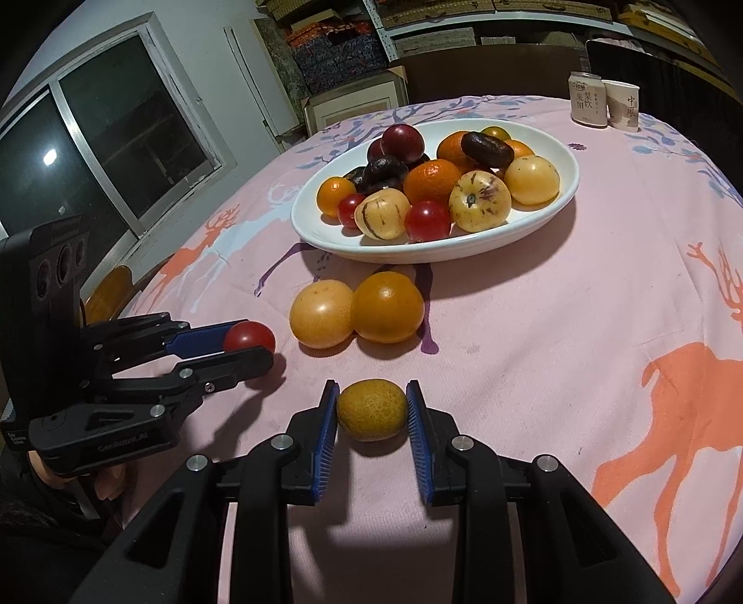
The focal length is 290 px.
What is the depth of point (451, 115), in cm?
41.3
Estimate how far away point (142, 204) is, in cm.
91.8
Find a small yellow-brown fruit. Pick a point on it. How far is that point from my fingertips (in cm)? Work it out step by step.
Where the fingertips would meet: at (375, 395), depth ≈ 12.9 cm
Small yellow-brown fruit: at (371, 408), depth ≈ 10.3 cm
Ahead = object depth − fingertip depth = 10.3 − 12.9 = -2.6 cm
Right of the fingertips ≈ -0.2 cm
Down from the fingertips ≈ -0.2 cm
Straight-line distance = √(ahead² + right² + down²) = √((-2.6)² + (-0.2)² + (-0.2)²) = 2.6 cm
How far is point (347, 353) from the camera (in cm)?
16.3
